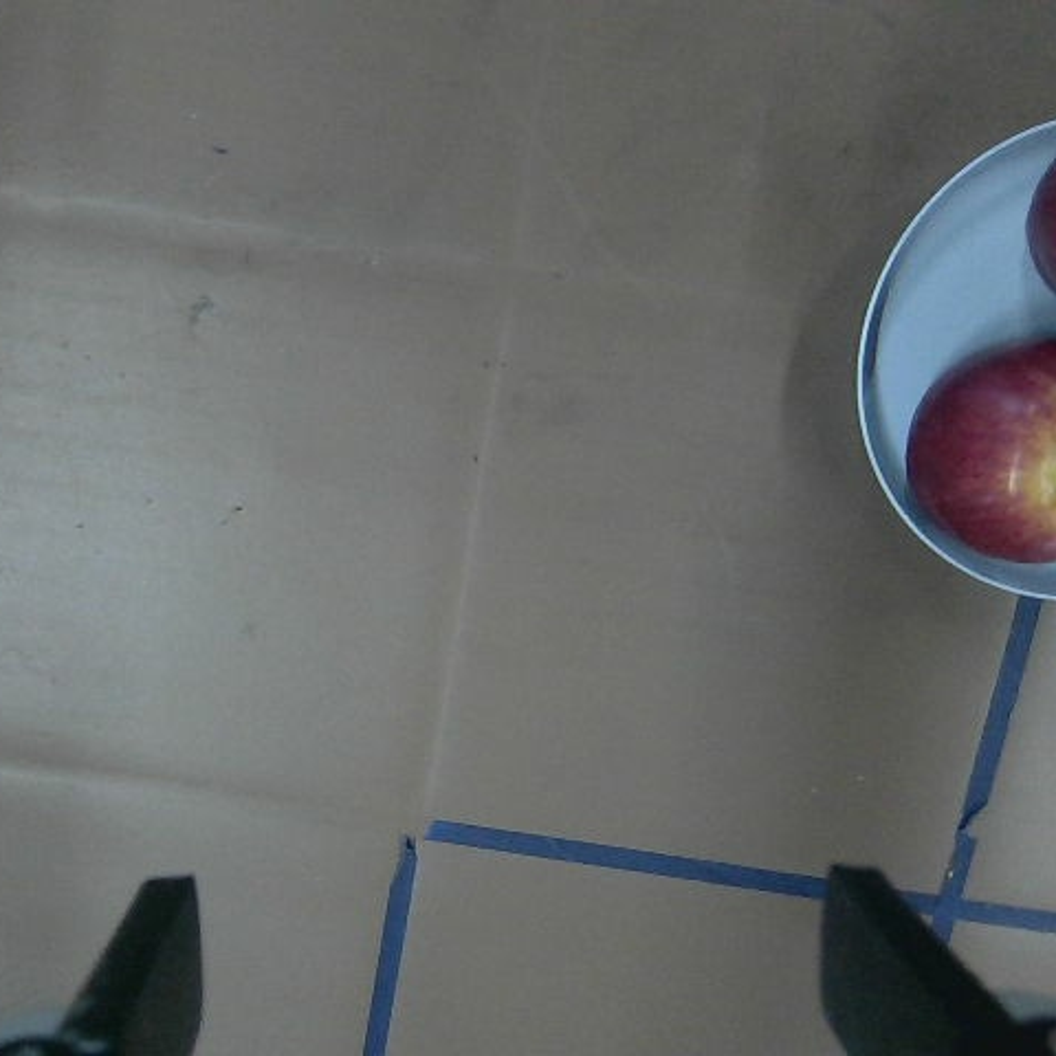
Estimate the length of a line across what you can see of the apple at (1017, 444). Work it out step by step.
Real size ≈ 7.6 cm
Opposite edges: (1017, 344), (1017, 559)
Apparent size = 559 - 344 = 215 px
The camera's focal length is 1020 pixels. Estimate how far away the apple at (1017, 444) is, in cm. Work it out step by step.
Distance from the camera = focal length * real size / apparent size = 1020 * 7.6 / 215 = 36.1 cm
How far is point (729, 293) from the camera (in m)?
0.40
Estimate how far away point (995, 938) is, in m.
0.45
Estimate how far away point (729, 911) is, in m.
0.45
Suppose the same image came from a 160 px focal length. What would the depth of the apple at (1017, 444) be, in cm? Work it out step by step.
Distance from the camera = focal length * real size / apparent size = 160 * 7.6 / 215 = 5.7 cm
